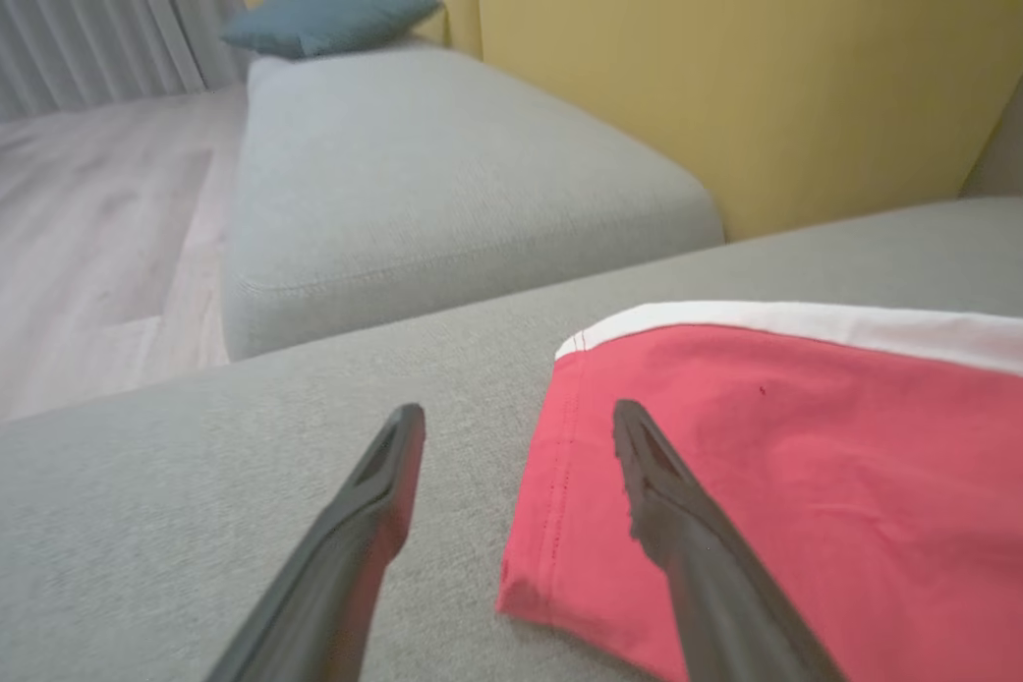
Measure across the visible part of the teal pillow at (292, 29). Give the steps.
True size ~ 52.6 cm
Edges: (225, 29), (408, 29)
Apparent size = 408 - 225 = 183 px
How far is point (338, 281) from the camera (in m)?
0.437
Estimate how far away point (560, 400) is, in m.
0.214
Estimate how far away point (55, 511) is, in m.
0.211
